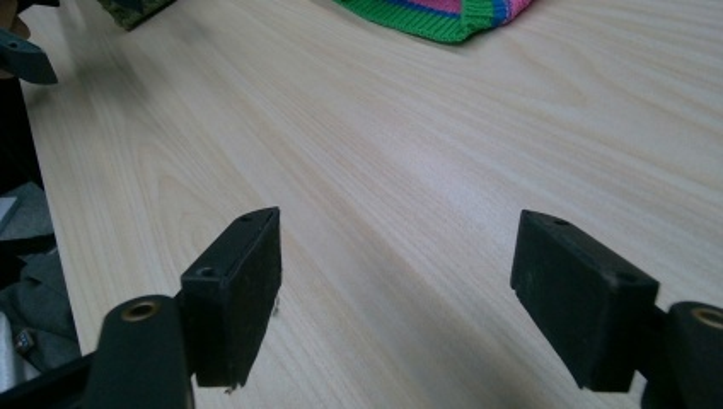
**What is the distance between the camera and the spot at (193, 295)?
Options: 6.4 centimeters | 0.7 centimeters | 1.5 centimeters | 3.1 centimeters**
6.4 centimeters

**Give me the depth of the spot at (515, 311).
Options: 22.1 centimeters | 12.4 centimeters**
12.4 centimeters

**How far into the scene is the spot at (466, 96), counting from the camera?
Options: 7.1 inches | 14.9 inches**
7.1 inches

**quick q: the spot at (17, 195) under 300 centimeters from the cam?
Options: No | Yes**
Yes

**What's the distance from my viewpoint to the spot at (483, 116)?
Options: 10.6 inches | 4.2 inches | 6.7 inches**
6.7 inches

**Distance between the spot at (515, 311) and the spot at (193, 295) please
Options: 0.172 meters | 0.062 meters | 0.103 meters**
0.103 meters

